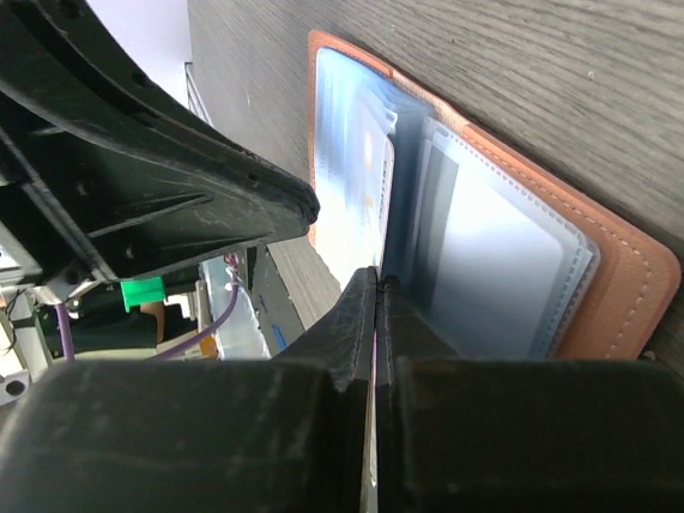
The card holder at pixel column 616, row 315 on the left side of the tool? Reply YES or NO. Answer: NO
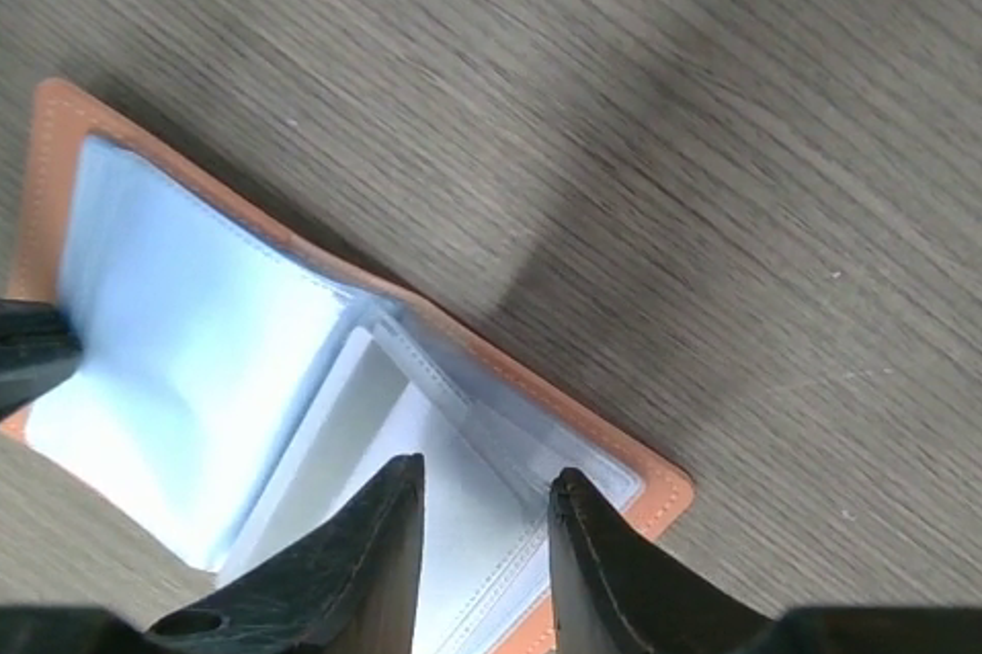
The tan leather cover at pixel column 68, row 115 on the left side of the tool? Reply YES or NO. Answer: YES
